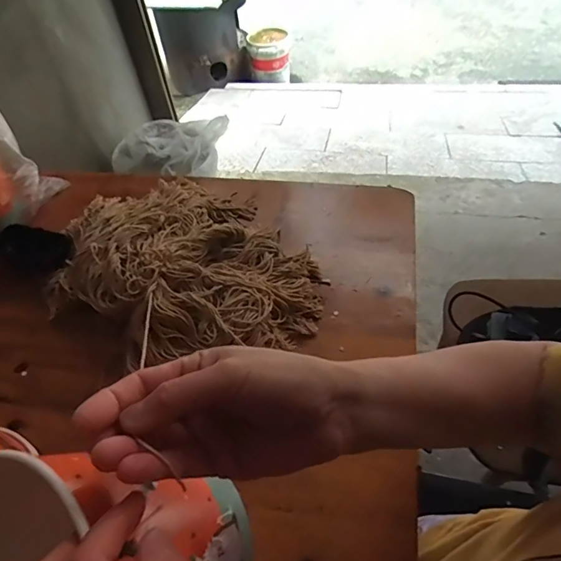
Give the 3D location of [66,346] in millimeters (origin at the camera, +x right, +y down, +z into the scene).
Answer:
(-237, 73, 473)

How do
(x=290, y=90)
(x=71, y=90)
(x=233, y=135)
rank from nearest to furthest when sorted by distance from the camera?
(x=71, y=90), (x=233, y=135), (x=290, y=90)

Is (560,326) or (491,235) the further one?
(491,235)

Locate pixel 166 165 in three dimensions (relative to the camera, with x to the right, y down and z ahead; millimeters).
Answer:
(-309, -310, 1155)

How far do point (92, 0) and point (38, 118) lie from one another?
388 millimetres

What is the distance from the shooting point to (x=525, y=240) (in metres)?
1.437

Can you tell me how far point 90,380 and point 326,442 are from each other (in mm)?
310

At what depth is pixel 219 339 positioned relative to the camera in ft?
1.338

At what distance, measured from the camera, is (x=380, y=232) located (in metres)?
0.546

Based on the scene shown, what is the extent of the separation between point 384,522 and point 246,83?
101.51 inches

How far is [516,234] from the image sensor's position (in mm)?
1448

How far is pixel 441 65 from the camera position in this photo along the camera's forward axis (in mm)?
2524

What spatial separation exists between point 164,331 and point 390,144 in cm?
184.9

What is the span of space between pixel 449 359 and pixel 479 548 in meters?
0.211

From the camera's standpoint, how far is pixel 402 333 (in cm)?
45.2

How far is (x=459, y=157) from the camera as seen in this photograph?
1946 mm

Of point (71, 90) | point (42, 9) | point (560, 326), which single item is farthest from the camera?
point (71, 90)

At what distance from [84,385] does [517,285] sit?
800 mm

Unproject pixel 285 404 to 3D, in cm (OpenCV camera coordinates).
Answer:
(0.2, 6.4, 22.2)

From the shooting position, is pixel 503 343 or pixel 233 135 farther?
pixel 233 135

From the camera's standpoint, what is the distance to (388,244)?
1.764ft

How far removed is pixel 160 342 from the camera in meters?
0.417

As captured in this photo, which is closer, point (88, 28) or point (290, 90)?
point (88, 28)
